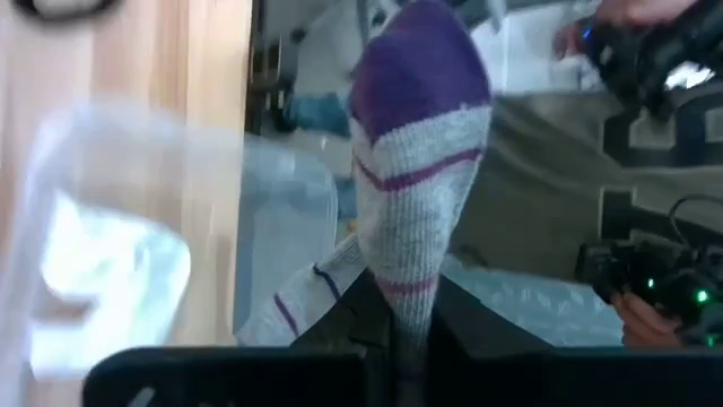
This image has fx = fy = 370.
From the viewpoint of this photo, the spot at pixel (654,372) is 3.5 cm away.
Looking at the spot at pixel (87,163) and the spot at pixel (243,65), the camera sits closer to the spot at pixel (87,163).
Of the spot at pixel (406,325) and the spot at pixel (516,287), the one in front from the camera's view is the spot at pixel (406,325).
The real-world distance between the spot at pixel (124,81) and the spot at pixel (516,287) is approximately 172.6 cm.
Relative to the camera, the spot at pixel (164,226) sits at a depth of 33.2 cm.
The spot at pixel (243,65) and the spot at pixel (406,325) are 38.9 cm apart.
